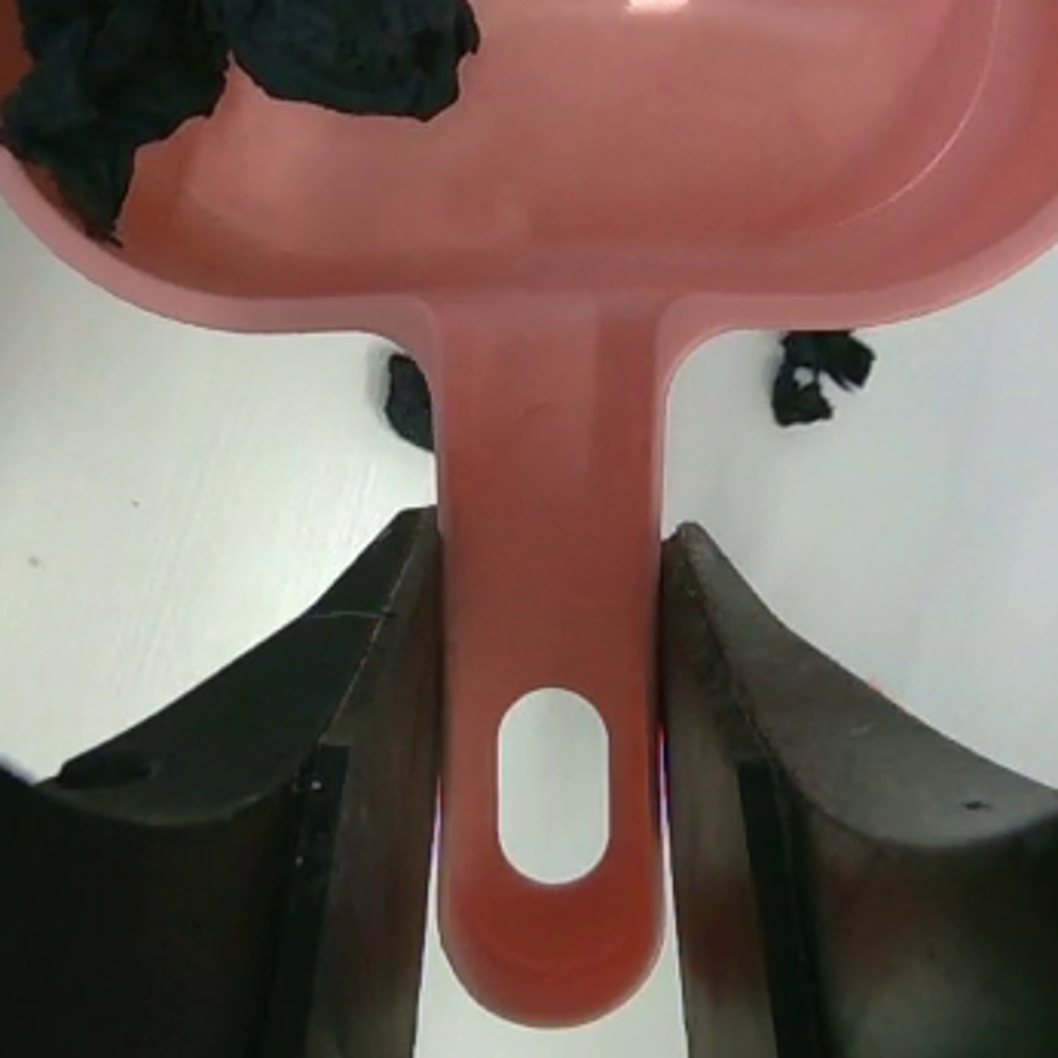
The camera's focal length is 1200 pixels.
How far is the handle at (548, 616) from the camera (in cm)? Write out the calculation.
Real size: about 8.0 cm
Opposite edges: (548, 304), (548, 1025)
Size in the image = 1025 - 304 = 721 px
Distance = focal length * real size / size in the image = 1200 * 8.0 / 721 = 13.3 cm
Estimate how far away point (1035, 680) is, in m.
0.738
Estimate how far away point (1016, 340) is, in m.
0.705
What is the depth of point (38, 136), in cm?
13.5
